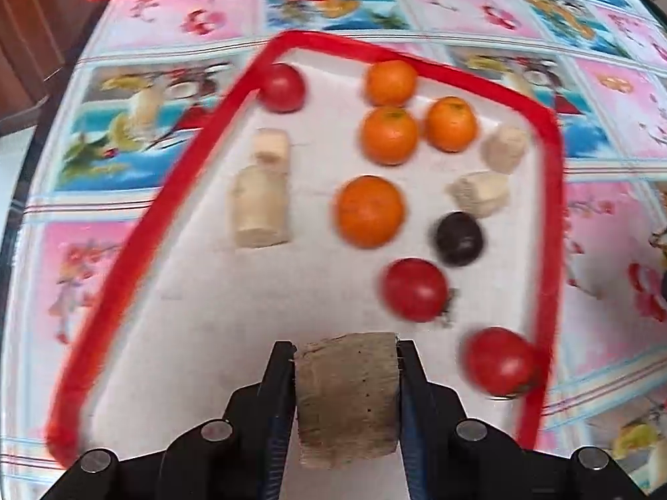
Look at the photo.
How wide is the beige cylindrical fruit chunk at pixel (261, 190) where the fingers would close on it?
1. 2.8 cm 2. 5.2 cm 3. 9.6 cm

1.

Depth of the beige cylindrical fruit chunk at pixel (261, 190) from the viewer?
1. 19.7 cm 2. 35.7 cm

1.

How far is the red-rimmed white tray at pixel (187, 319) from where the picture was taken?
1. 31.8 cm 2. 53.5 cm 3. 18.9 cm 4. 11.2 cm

3.

